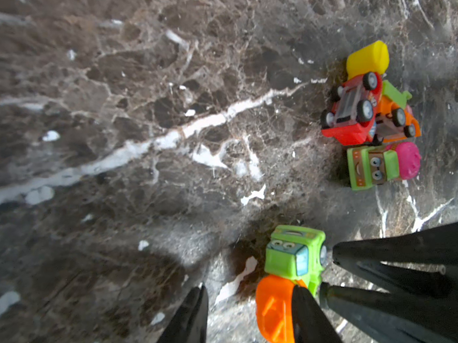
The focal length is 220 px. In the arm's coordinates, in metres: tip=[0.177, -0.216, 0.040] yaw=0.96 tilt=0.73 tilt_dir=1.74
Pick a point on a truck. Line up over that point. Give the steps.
Truck: pixel (295, 256)
Spot straight below the gripper: (220, 271)
Error right in the picture ≈ 0.024 m
Error up in the picture ≈ 0.012 m
Picture right, in the arm's axes = (cos(yaw), sin(yaw)) = (cos(0.96), sin(0.96)) = (0.574, 0.819)
Picture up, in the arm's axes = (-sin(yaw), cos(yaw)) = (-0.819, 0.574)
Move = error right × picture right + error up × picture up = 0.024 × (0.574, 0.819) + 0.012 × (-0.819, 0.574) = (0.004, 0.027) m
Goal = tip + move = (0.177, -0.216) + (0.004, 0.027) = (0.181, -0.189) m
Length of the move = √(0.004² + 0.027²) = 0.027 m
Already lined up (within 0.02 m)? 0.027 ≥ 0.02, so no
